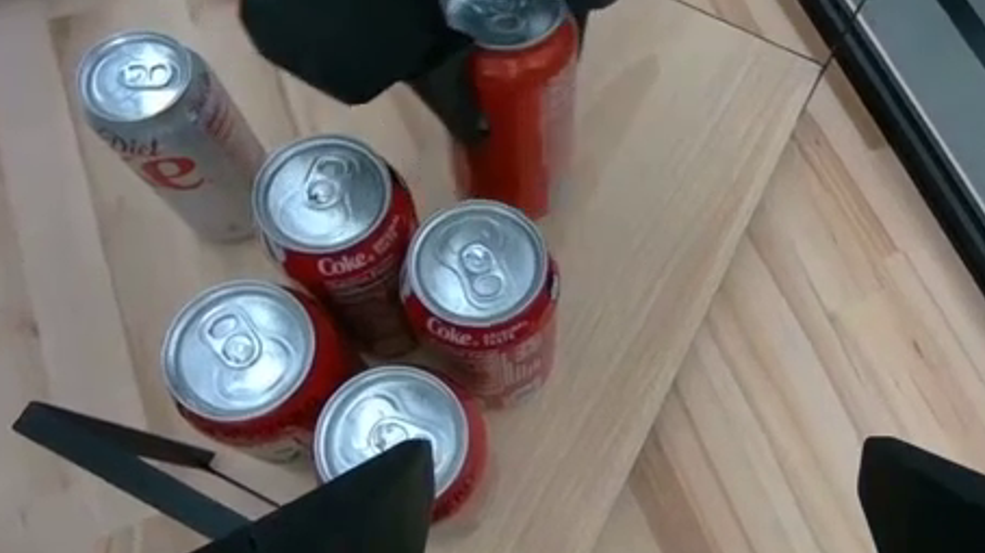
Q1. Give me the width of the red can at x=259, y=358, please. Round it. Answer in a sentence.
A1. I'd say 6 centimeters.

